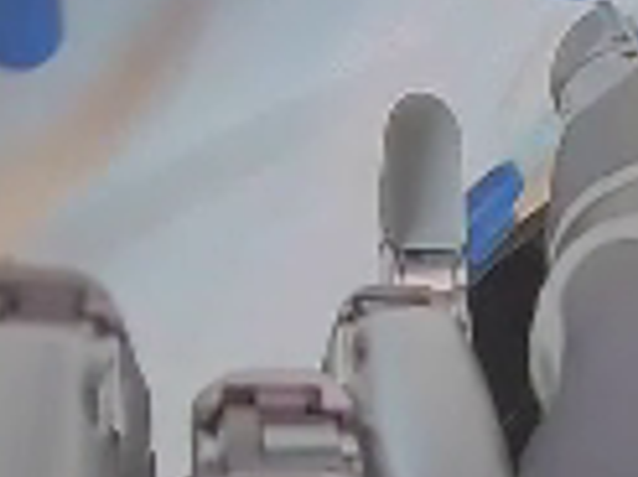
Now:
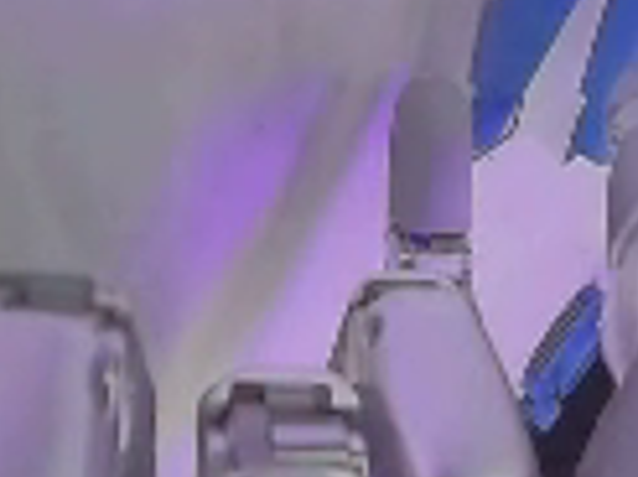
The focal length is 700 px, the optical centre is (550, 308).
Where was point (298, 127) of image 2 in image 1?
out of view
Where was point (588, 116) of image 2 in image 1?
out of view
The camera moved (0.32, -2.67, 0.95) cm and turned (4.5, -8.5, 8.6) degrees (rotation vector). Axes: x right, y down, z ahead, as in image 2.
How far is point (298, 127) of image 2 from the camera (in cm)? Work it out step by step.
Same point in image 1: out of view, so can't triangulate
Depth ≈ 11.5 cm
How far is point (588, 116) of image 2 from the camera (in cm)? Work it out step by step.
Same point in image 1: out of view, so can't triangulate
Depth ≈ 16.8 cm
